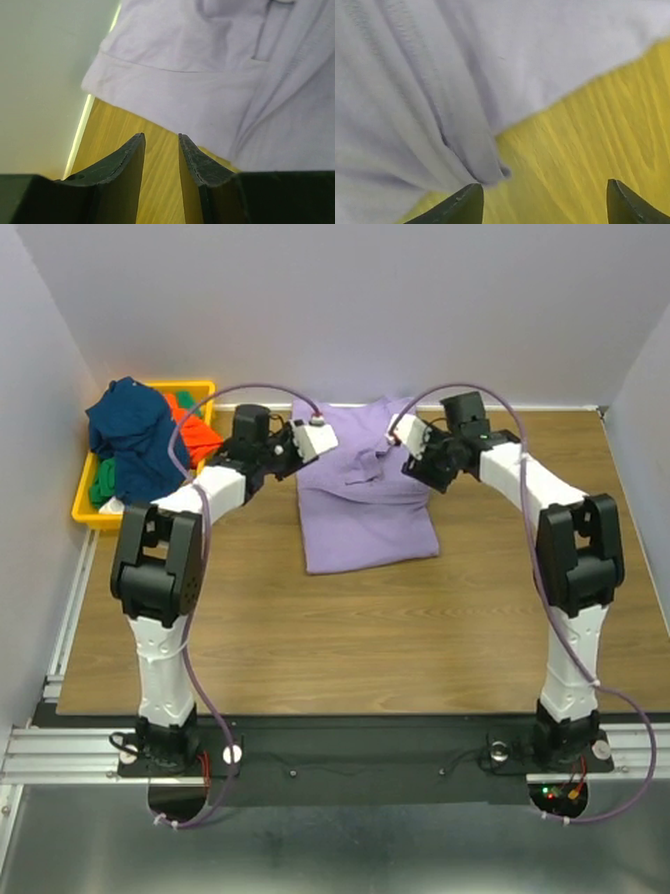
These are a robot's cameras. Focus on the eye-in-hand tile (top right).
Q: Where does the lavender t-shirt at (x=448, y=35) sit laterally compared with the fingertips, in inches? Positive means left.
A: 2.1
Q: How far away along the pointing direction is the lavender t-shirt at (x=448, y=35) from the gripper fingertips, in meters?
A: 0.086
